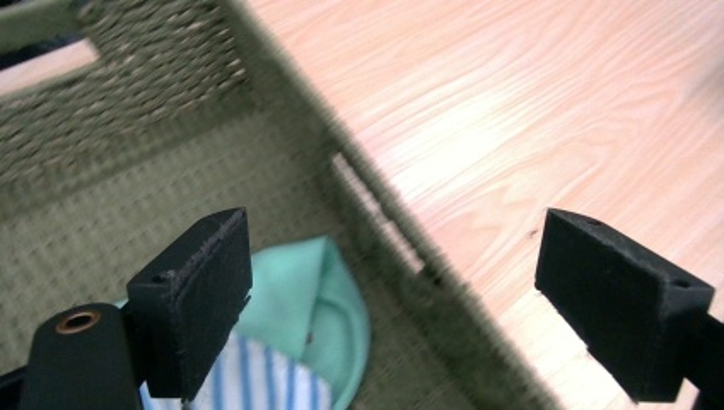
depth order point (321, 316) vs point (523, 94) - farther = Point (523, 94)
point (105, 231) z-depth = 269 millimeters
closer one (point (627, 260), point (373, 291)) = Point (627, 260)
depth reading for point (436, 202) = 293 millimeters
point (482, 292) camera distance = 266 millimeters
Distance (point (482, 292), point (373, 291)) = 79 millimeters
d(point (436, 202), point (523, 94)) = 144 millimeters
